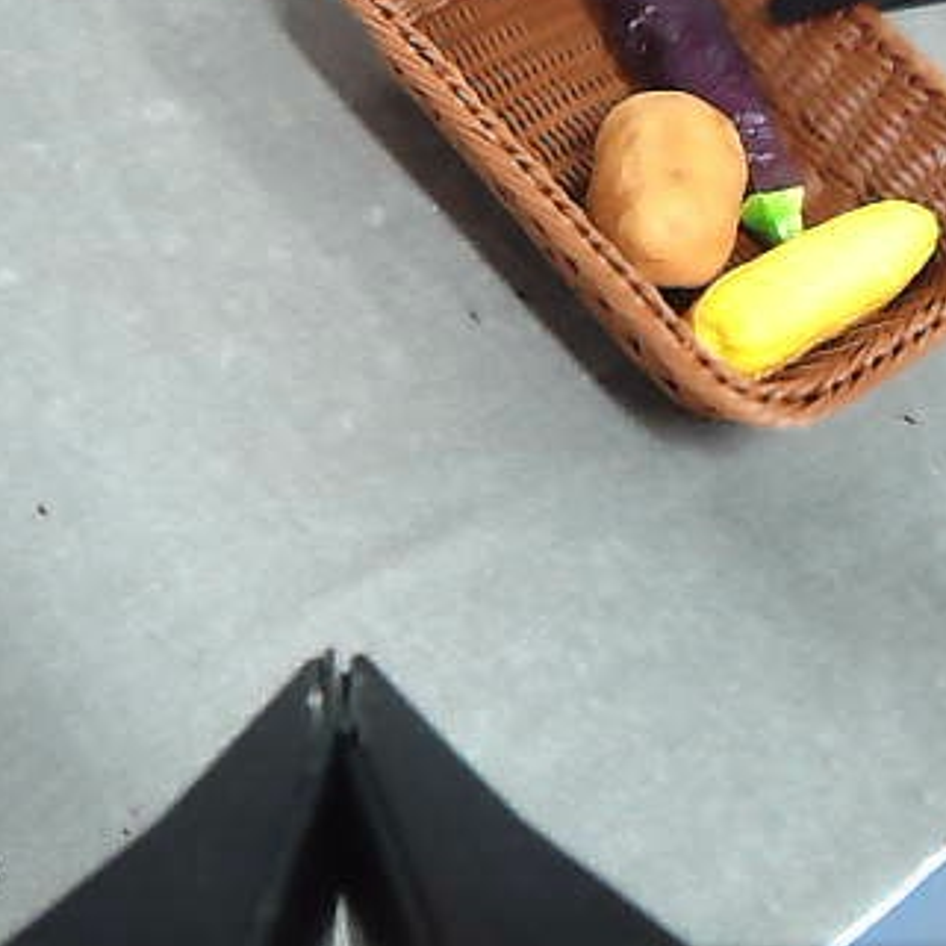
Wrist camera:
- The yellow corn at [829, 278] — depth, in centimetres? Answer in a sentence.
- The depth of the yellow corn at [829, 278] is 50.1 centimetres.
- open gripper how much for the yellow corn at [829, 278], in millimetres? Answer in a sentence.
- A grasp on the yellow corn at [829, 278] requires a jaw opening of about 38 millimetres.
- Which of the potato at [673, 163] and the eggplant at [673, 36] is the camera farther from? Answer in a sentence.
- For the potato at [673, 163] versus the eggplant at [673, 36], the deeper object is the eggplant.
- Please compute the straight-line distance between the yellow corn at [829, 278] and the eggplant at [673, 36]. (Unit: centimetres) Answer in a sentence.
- Measured point to point, the yellow corn at [829, 278] and the eggplant at [673, 36] are 14.4 centimetres apart.
